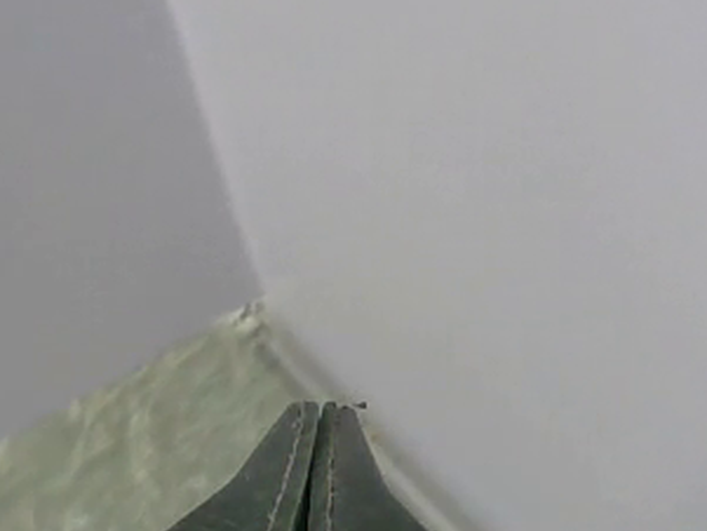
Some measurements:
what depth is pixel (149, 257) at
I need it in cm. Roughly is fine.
The depth is 83 cm.
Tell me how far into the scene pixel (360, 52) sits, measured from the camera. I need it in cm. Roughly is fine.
Close to 52 cm.
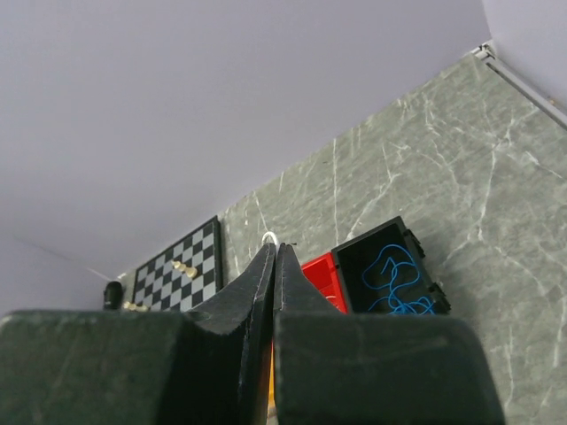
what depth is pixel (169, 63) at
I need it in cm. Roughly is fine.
The depth is 65 cm.
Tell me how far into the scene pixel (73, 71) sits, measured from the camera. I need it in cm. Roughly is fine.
Close to 63 cm.
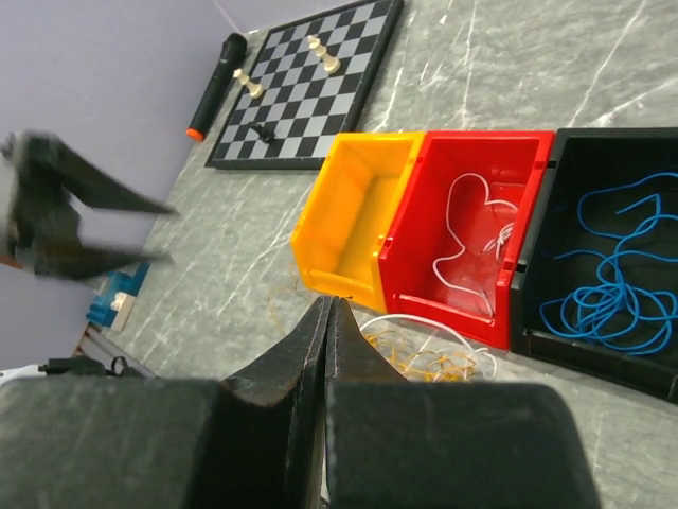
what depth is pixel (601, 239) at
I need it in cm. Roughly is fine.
The depth is 35 cm.
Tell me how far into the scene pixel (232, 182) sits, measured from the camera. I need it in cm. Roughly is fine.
Close to 72 cm.
